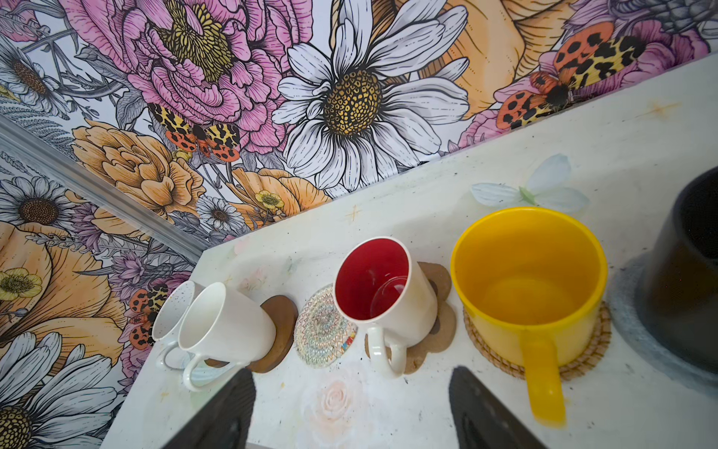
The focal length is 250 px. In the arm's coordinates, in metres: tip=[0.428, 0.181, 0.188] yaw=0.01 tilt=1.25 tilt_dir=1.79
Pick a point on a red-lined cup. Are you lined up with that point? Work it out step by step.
Red-lined cup: at (382, 296)
Where the gripper would land, going straight down: (463, 431)
Gap right in the picture ≈ -0.053 m
Gap up in the picture ≈ 0.124 m
Picture right, in the arm's axes = (cos(yaw), sin(yaw)) = (cos(0.01), sin(0.01)) = (1.000, 0.010)
Picture up, in the arm's axes = (-sin(yaw), cos(yaw)) = (-0.010, 1.000)
Move = gap right × picture right + gap up × picture up = -0.053 × (1.000, 0.010) + 0.124 × (-0.010, 1.000) = (-0.054, 0.123) m
New position = tip + move = (0.428, 0.181) + (-0.054, 0.123) = (0.374, 0.304) m
Length of the move = √((-0.054)² + 0.123²) = 0.134 m
Lined up (within 0.02 m)? 0.134 ≥ 0.02, so no
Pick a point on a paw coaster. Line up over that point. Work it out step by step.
Paw coaster: at (445, 326)
Where the gripper would land, going straight down: (463, 431)
Gap right in the picture ≈ 0.007 m, ignoring height (the point only appears left of the landing spot because of the viewpoint)
Gap up in the picture ≈ 0.081 m
Picture right, in the arm's axes = (cos(yaw), sin(yaw)) = (cos(0.01), sin(0.01)) = (1.000, 0.010)
Picture up, in the arm's axes = (-sin(yaw), cos(yaw)) = (-0.010, 1.000)
Move = gap right × picture right + gap up × picture up = 0.007 × (1.000, 0.010) + 0.081 × (-0.010, 1.000) = (0.006, 0.081) m
New position = tip + move = (0.428, 0.181) + (0.006, 0.081) = (0.434, 0.262) m
Length of the move = √(0.006² + 0.081²) = 0.081 m
Lined up to begin with (within 0.02 m)? 0.081 ≥ 0.02, so no
